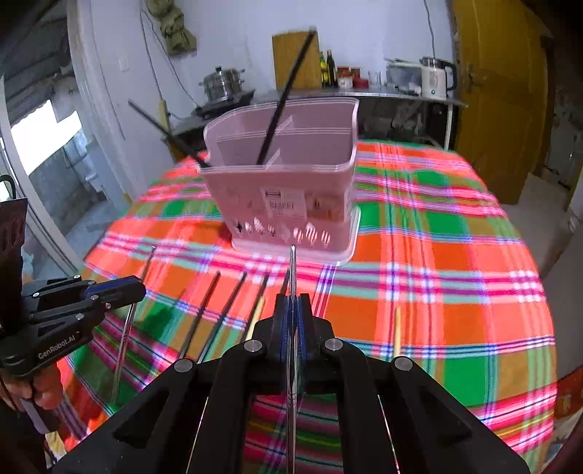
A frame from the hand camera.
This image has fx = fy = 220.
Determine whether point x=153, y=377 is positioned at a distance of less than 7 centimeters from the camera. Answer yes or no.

no

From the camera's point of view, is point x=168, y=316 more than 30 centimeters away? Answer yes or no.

no

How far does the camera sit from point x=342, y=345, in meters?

Somewhere near 0.077 meters.

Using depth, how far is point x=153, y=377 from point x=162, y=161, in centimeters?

Around 146.8 centimeters.

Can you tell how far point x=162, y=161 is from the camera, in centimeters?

Point x=162, y=161 sits about 124.9 centimeters away.

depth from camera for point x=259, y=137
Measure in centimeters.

Looks like 19.6 centimeters.

